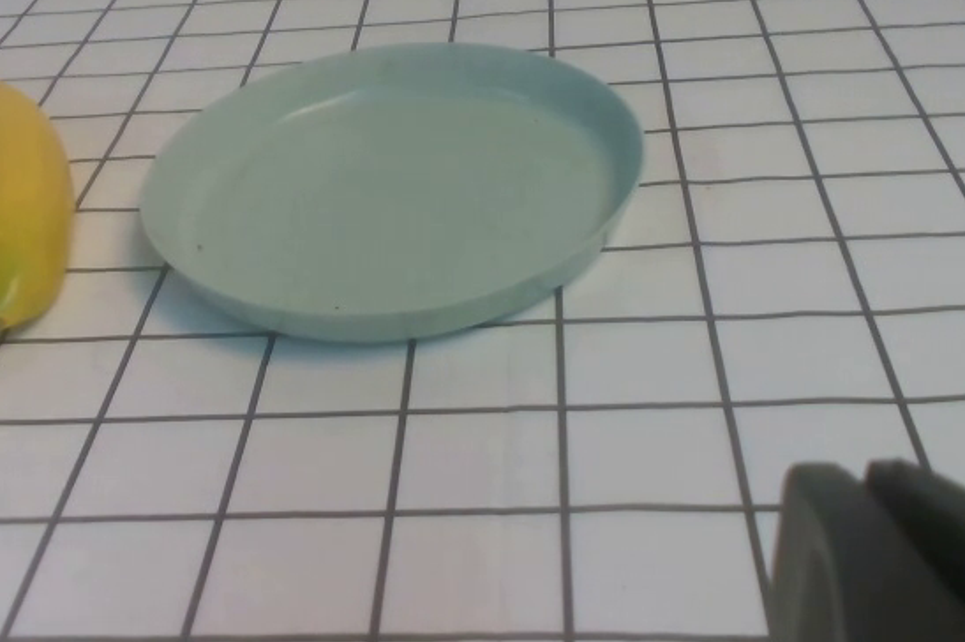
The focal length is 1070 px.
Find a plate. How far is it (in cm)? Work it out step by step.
Pixel: (401, 191)
Edge pixels: (145, 226), (641, 160)
Span in the image = √((641 − 145)² + (226 − 160)²) = 500 px
Actual span ≈ 18.4 cm
Depth = focal length × actual span ÷ span in the image = 1070 × 18.4 ÷ 500 = 39.4 cm
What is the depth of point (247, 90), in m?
0.452
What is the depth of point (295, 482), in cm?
31.1
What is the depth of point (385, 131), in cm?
45.2
